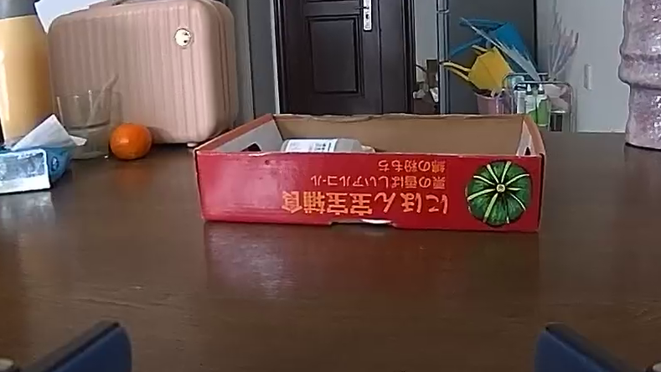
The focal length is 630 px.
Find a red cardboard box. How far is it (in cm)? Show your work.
Position in the image: (451, 172)
Edge pixels: (196, 167), (542, 174)
Span in the image = √((542 − 196)² + (174 − 167)²) = 346 px
Physical span ≈ 31.4 cm
Depth = focal length × physical span ÷ span in the image = 630 × 31.4 ÷ 346 = 57.2 cm
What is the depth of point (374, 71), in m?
5.128
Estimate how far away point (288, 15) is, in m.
5.111
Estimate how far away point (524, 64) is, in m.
2.647
